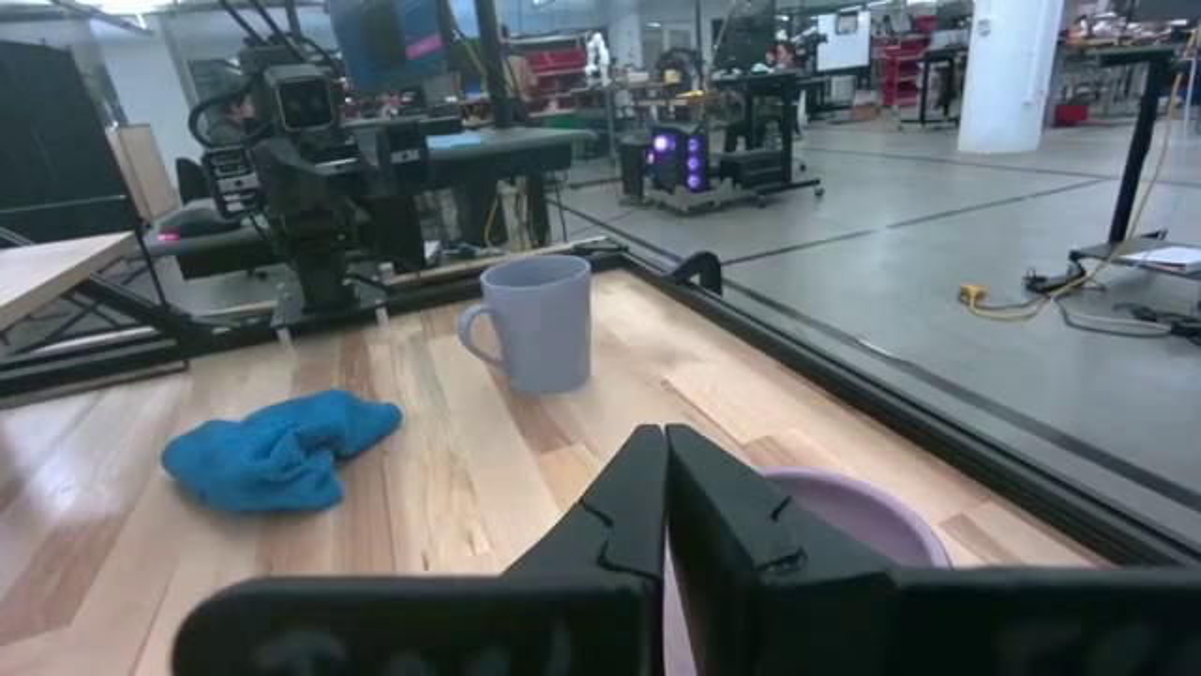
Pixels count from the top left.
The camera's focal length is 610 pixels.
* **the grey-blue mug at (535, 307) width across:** 10.4 centimetres
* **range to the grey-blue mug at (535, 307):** 46.5 centimetres
